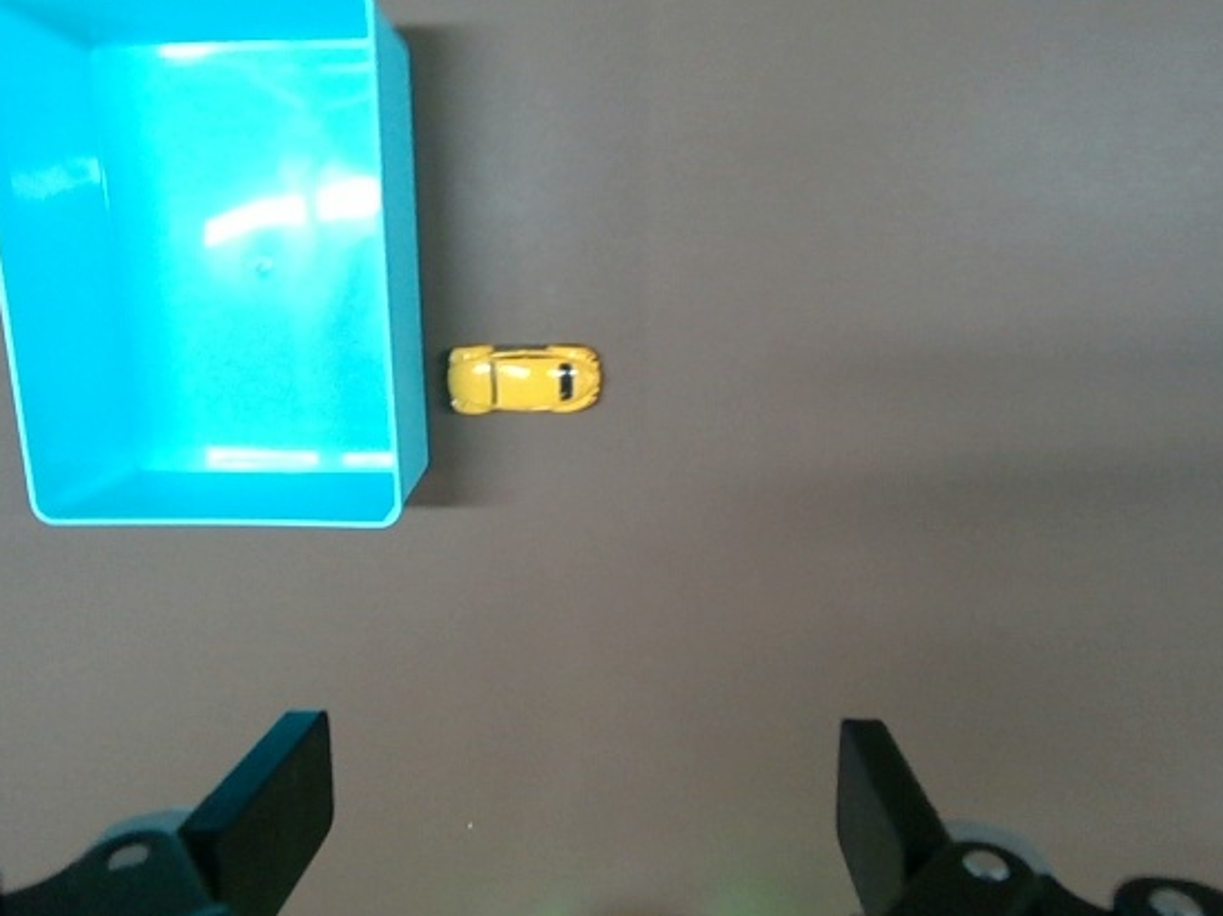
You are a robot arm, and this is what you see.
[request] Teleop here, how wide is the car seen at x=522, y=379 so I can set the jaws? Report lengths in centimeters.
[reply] Just about 4.3 centimeters.
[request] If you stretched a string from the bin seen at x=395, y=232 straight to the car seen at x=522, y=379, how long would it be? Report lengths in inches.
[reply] ~5.0 inches
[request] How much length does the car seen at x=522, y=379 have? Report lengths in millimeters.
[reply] Around 109 millimeters, longest side.
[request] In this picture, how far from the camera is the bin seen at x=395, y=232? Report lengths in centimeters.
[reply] About 54.6 centimeters from the camera.
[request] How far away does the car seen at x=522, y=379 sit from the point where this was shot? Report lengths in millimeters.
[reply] The car seen at x=522, y=379 sits about 593 millimeters away.
